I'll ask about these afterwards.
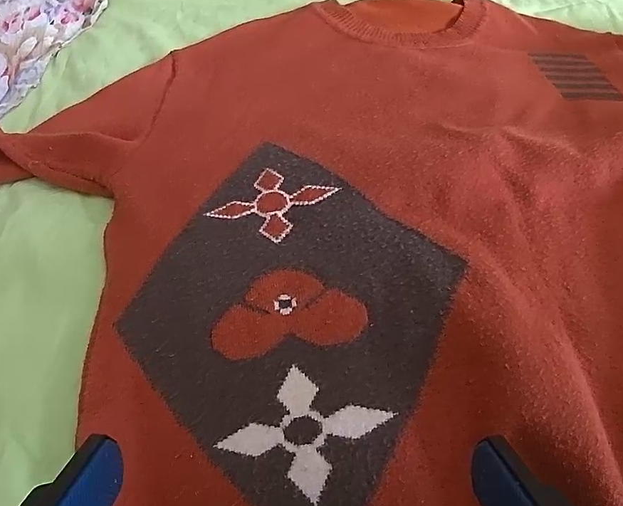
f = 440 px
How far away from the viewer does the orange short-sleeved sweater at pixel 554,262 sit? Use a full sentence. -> The z-distance from the camera to the orange short-sleeved sweater at pixel 554,262 is 208mm.
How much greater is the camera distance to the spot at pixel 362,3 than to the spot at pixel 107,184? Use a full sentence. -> How much farther the spot at pixel 362,3 is than the spot at pixel 107,184 from the camera: 106mm.
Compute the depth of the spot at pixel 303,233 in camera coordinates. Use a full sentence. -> In camera coordinates, the spot at pixel 303,233 has a depth of 241mm.
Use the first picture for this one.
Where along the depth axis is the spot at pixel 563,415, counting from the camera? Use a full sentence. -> The z-distance from the camera to the spot at pixel 563,415 is 147mm.
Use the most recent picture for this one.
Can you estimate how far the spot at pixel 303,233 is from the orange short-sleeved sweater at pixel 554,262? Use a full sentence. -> As the crow flies, the orange short-sleeved sweater at pixel 554,262 to the spot at pixel 303,233 is 138mm.
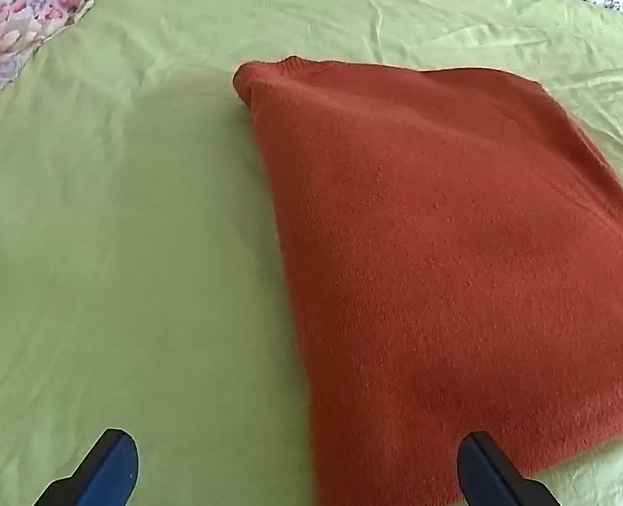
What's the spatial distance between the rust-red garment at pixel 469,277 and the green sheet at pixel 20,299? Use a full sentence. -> Measured in 3D, the distance from the rust-red garment at pixel 469,277 to the green sheet at pixel 20,299 is 253mm.
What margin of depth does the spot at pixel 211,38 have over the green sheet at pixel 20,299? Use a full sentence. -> The additional distance from the camera to the spot at pixel 211,38, beyond the green sheet at pixel 20,299, is 205mm.
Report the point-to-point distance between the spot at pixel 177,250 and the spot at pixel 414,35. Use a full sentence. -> A string stretched from the spot at pixel 177,250 to the spot at pixel 414,35 would measure 357mm.
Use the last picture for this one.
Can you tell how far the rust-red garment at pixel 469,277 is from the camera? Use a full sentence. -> The z-distance from the camera to the rust-red garment at pixel 469,277 is 184mm.
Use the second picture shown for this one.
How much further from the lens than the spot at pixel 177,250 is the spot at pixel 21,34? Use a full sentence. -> From the camera, the spot at pixel 21,34 is more distant than the spot at pixel 177,250 by 181mm.
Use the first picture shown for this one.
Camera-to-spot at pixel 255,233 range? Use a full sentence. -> Along the camera's viewing axis, the spot at pixel 255,233 is 246mm out.
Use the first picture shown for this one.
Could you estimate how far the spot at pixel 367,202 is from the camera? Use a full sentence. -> The spot at pixel 367,202 lies at roughly 247mm from the camera.
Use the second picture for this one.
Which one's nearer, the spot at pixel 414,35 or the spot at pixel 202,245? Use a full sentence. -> When the spot at pixel 414,35 and the spot at pixel 202,245 are compared by distance to the camera, the closer is the spot at pixel 202,245.
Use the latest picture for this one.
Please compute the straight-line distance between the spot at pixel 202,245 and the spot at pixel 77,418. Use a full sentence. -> The estimated distance from the spot at pixel 77,418 to the spot at pixel 202,245 is 119mm.
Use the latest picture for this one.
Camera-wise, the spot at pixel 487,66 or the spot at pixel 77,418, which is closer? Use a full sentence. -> Comparing the spot at pixel 487,66 and the spot at pixel 77,418, the smaller distance from the camera belongs to the spot at pixel 77,418.
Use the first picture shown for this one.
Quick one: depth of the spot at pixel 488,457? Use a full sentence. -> The camera depth at the spot at pixel 488,457 is 95mm.
